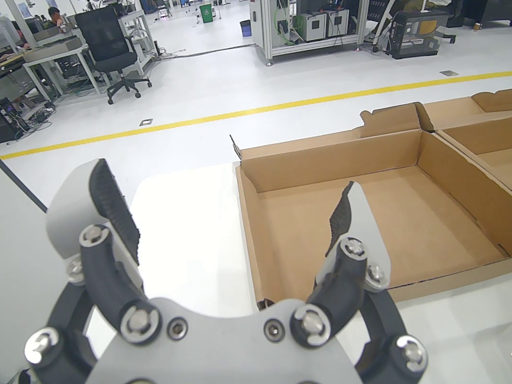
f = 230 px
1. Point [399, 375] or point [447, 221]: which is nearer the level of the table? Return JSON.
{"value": "point [447, 221]"}
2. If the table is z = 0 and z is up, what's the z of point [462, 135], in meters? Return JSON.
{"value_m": 0.034}
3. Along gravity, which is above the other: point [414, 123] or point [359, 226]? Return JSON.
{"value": "point [359, 226]"}
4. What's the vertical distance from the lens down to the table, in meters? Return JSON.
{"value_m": 0.307}
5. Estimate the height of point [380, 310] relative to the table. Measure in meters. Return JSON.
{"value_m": 0.217}
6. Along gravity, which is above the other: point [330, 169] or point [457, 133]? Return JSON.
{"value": "point [457, 133]"}
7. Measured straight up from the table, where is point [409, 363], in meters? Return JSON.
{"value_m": 0.221}
